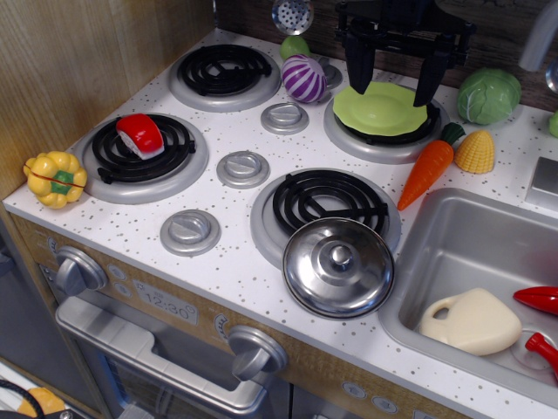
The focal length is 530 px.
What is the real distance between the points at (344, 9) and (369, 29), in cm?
2.7
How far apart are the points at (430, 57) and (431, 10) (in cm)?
3.6
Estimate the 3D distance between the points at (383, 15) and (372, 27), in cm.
3.2
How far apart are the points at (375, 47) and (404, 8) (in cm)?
4.4
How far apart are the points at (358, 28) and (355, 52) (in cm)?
1.8
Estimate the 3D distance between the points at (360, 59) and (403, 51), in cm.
3.2
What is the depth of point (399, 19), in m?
0.374
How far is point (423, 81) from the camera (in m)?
0.397
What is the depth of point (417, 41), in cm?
39.2
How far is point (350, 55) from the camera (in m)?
0.408
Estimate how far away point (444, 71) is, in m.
0.386
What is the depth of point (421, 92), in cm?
40.6
